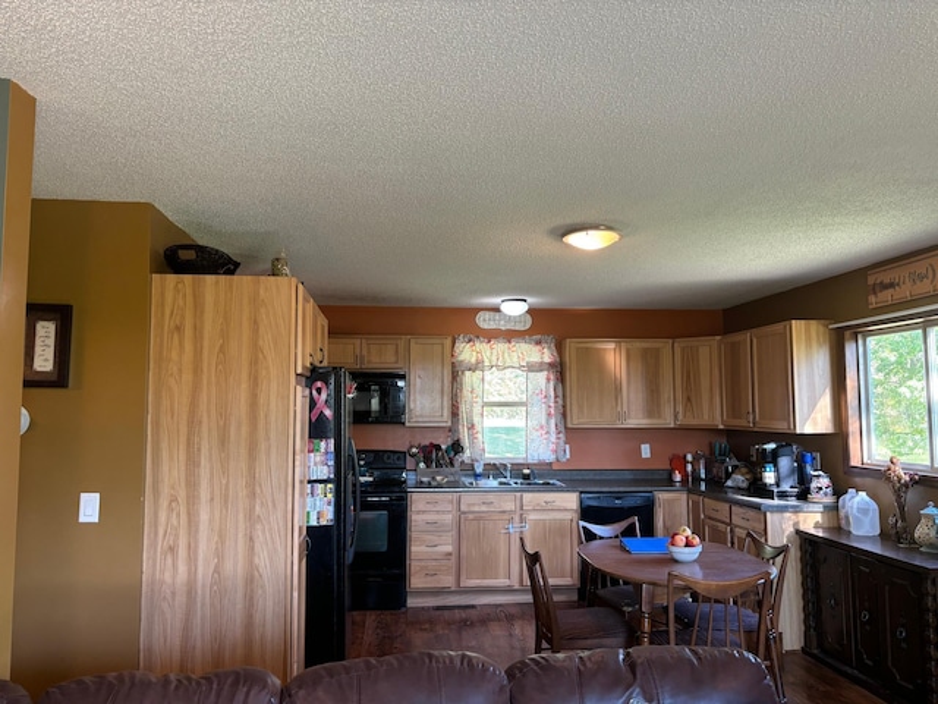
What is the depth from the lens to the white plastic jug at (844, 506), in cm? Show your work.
Edges: (851, 487), (844, 529)
Physical span across the view ≈ 26.5 cm
Span in pixels = √((851 - 844)² + (529 - 487)²) = 43 px
Focal length ≈ 650 px
Distance from the camera = focal length · physical span / span in pixels = 650 · 26.5 / 43 = 400.6 cm
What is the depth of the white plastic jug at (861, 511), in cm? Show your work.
Edges: (862, 491), (862, 536)
Physical span across the view ≈ 27.2 cm
Span in pixels = 536 - 491 = 45 px
Distance from the camera = focal length · physical span / span in pixels = 650 · 27.2 / 45 = 392.9 cm
